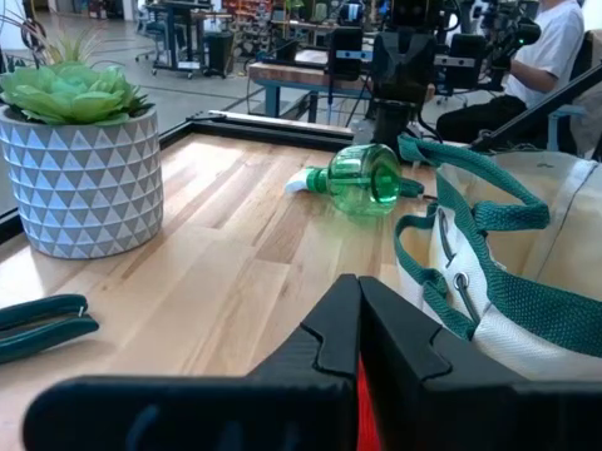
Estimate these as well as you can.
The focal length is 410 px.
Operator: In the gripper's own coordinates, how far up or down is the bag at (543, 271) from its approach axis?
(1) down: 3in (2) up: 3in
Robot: 1
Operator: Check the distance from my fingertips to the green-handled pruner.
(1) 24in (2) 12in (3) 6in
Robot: 2
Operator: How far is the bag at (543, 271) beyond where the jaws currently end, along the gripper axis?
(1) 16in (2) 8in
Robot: 2
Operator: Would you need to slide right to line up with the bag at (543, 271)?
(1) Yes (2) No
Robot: 1
